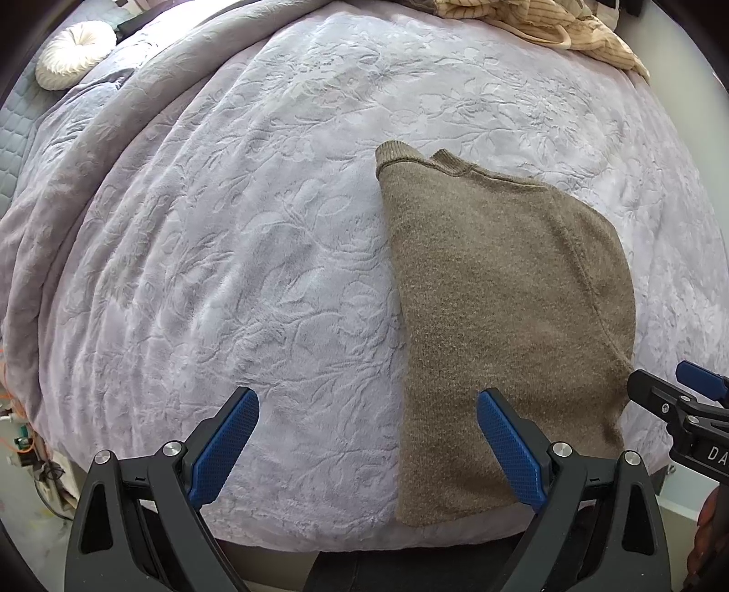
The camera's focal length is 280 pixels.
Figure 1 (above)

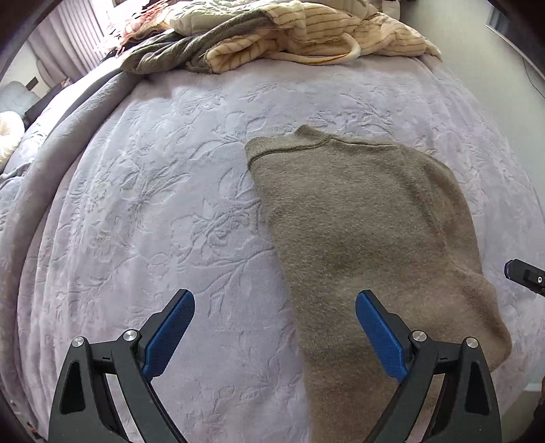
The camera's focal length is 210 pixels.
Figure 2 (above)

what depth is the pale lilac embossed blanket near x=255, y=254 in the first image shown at Roughly 0.223 m.
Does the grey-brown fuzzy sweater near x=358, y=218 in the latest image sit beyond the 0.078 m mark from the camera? yes
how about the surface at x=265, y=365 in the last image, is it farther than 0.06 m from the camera yes
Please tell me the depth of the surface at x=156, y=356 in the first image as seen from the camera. The camera is 0.211 m from the surface at x=156, y=356 in the first image.
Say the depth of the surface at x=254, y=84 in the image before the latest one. The camera is 0.257 m from the surface at x=254, y=84 in the image before the latest one.
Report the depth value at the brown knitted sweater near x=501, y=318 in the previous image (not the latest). That's 0.167 m.
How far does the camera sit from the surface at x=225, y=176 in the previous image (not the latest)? Somewhere near 0.237 m.
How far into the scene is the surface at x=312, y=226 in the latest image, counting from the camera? 0.158 m from the camera.
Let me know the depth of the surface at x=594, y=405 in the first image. Roughly 0.152 m from the viewpoint.
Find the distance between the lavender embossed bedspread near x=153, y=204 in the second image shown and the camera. It's about 0.207 m away.
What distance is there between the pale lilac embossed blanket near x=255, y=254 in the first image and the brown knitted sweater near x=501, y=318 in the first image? approx 0.198 m
